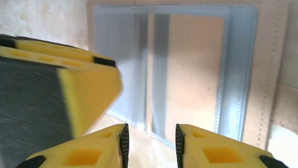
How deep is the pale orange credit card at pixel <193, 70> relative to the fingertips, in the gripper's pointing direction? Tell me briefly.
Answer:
1.9 inches more.
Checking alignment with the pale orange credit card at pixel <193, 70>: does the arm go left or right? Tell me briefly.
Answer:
Right, no doubt.
